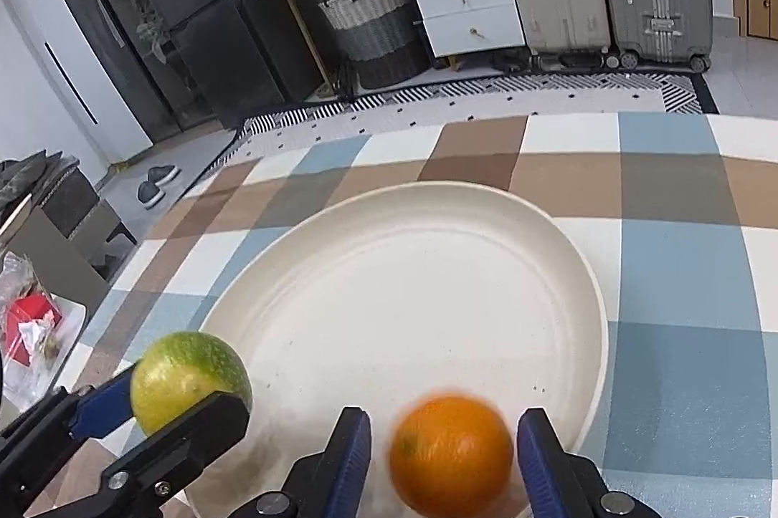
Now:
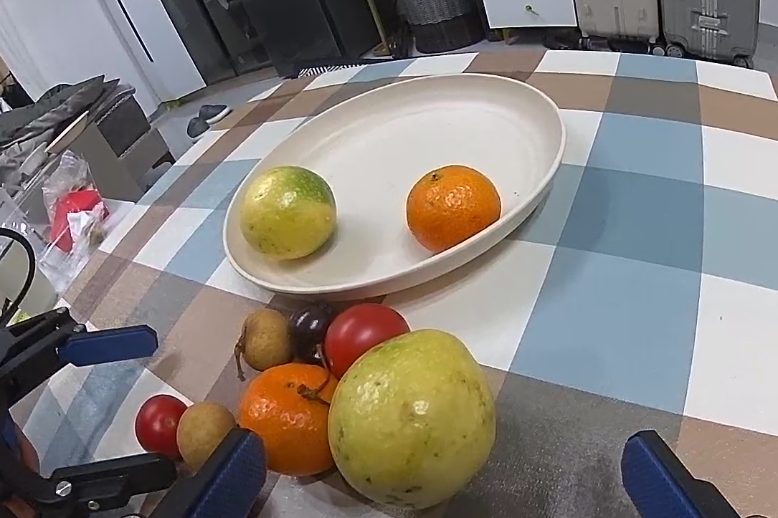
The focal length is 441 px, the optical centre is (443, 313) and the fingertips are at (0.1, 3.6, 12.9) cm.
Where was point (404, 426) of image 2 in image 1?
out of view
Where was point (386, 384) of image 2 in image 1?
out of view
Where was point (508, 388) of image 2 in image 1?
out of view
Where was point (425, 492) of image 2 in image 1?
out of view
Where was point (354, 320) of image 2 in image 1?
out of view
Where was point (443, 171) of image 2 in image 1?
[431, 412]
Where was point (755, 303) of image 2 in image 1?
out of view
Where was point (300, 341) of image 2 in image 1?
out of view
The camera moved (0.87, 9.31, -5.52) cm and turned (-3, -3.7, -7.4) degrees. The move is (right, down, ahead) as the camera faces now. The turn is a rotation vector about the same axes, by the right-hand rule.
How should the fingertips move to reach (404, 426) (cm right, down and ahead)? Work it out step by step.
In image 1: out of view, so can't triangulate
Depth by eye ≈ 11.7 cm
Right of the camera = (x − centre x) × depth ÷ focal length = (404 − 443) × 11.7 ÷ 441 = -1.0 cm
Down from the camera = (y − centre y) × depth ÷ focal length = (426 − 313) × 11.7 ÷ 441 = 3.0 cm
Offset = (right, down, depth) − fingertips = (-1.0, 3.0, 11.7) − (0.1, 3.6, 12.9) = (-1.1, -0.6, -1.2) cm
Between the fingers? yes
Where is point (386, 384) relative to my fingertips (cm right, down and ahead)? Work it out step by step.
In image 1: out of view, so can't triangulate
Depth by eye ≈ 12.3 cm
Right of the camera = (x − centre x) × depth ÷ focal length = (386 − 443) × 12.3 ÷ 441 = -1.6 cm
Down from the camera = (y − centre y) × depth ÷ focal length = (384 − 313) × 12.3 ÷ 441 = 2.0 cm
Offset = (right, down, depth) − fingertips = (-1.6, 2.0, 12.3) − (0.1, 3.6, 12.9) = (-1.7, -1.6, -0.6) cm
Between the fingers? maybe
